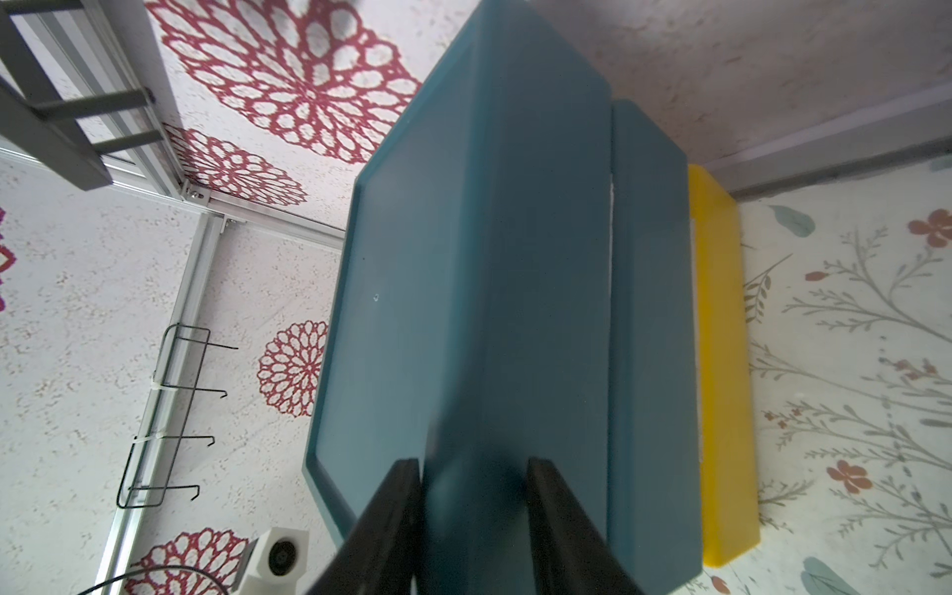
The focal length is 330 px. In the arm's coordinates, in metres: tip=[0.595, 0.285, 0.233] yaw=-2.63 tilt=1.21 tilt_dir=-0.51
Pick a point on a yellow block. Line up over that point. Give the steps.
Yellow block: at (729, 463)
Going straight down, the gripper lands at: (474, 481)
Offset right in the picture ≈ 0.007 m
Offset up in the picture ≈ 0.006 m
Picture right, in the arm's axes = (cos(yaw), sin(yaw)) = (cos(-2.63), sin(-2.63)) = (-0.872, -0.490)
Picture up, in the arm's axes = (-sin(yaw), cos(yaw)) = (0.490, -0.872)
Move = offset right · picture right + offset up · picture up = 0.007 · (-0.872, -0.490) + 0.006 · (0.490, -0.872) = (-0.003, -0.009) m
Target = tip + move = (0.595, 0.285) + (-0.003, -0.009) = (0.592, 0.276) m
Length of the move = √((-0.003)² + (-0.009)²) = 0.009 m
Lined up already (within 0.02 m)? 0.009 < 0.02, so yes
